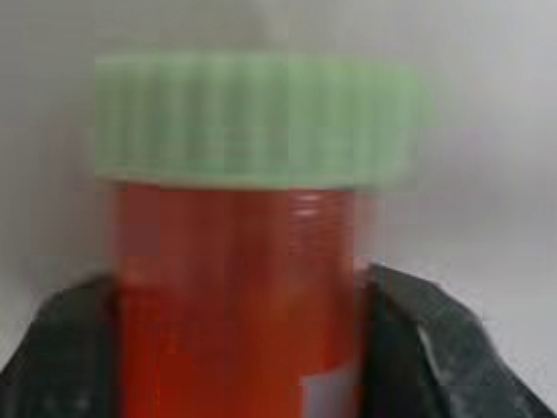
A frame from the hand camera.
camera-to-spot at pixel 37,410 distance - 6.5 cm.
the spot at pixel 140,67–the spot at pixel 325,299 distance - 2.8 cm.
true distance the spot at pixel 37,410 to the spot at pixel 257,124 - 3.1 cm.
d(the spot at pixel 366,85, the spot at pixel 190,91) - 1.7 cm.
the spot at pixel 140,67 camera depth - 7.4 cm.
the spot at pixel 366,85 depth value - 7.8 cm.
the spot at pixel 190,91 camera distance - 7.2 cm.
